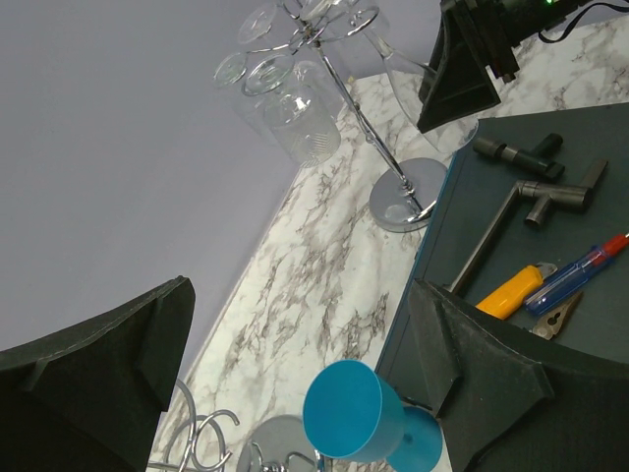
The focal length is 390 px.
axial distance tip to the blue cup at (x=357, y=420): 3.2 cm.
the blue cup at (x=357, y=420) side relative to gripper (left/right): Right.
